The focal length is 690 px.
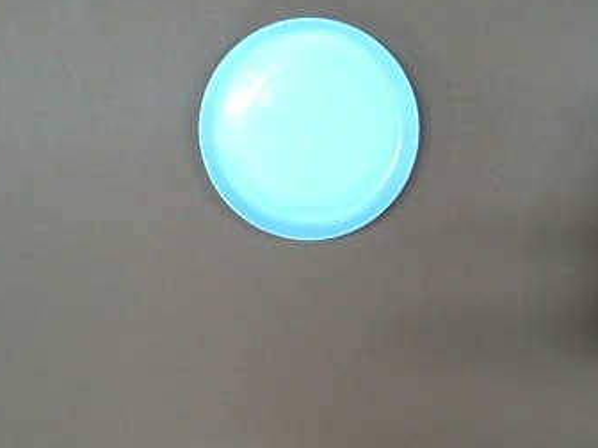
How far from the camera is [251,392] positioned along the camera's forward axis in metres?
0.64

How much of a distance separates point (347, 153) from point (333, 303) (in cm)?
13.4

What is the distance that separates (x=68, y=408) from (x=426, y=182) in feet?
1.28

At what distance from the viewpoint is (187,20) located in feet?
1.96

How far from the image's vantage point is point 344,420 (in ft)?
2.08

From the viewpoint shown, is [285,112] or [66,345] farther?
[66,345]

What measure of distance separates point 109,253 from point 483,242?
33.4cm

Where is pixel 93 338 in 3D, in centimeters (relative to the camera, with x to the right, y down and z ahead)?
(-18.9, 10.6, 63.8)

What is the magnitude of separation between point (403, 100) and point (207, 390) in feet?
1.03

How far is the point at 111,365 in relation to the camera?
64.0 cm

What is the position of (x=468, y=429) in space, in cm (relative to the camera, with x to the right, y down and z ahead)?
(15.7, 19.0, 62.5)

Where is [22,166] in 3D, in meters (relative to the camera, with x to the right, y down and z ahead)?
(-0.246, -0.051, 0.622)

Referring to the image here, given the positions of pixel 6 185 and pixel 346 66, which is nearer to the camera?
pixel 346 66

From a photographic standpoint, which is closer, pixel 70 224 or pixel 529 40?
pixel 529 40

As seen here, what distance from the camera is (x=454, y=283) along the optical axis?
609 mm

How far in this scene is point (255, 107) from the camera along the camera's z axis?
59.4cm

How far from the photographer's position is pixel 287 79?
23.25 inches

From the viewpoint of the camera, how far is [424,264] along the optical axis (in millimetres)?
609

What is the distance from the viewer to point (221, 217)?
0.62 m

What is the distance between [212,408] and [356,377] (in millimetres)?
137

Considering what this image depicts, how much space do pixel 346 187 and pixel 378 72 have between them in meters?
0.10
